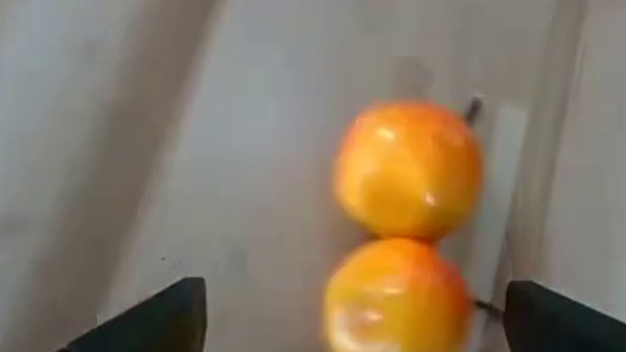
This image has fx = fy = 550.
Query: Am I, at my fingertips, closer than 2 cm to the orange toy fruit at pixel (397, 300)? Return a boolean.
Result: True
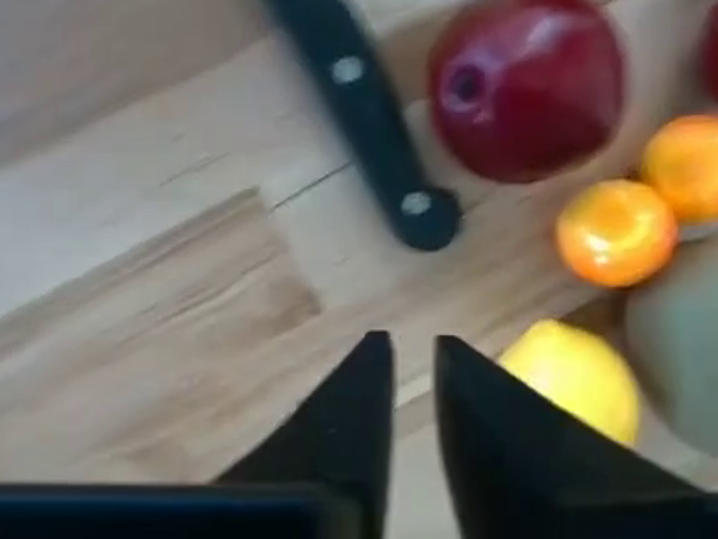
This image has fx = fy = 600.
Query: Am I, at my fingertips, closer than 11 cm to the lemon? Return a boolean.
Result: True
